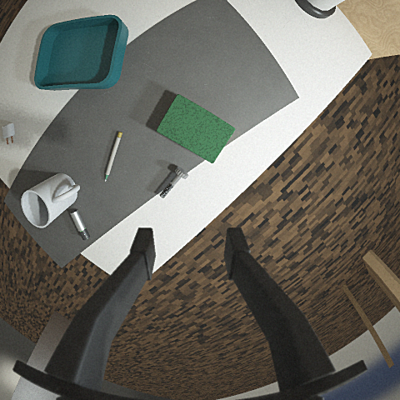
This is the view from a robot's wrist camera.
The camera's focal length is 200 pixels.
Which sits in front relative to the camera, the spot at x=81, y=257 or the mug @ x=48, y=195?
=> The mug @ x=48, y=195.
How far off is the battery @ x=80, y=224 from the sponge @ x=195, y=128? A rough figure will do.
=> ~11 inches.
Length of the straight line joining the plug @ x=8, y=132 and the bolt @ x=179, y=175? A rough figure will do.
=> ~15 inches.
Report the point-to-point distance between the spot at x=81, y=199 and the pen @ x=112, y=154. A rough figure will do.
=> ~5 inches.
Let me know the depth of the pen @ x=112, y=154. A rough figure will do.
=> ~12 inches.
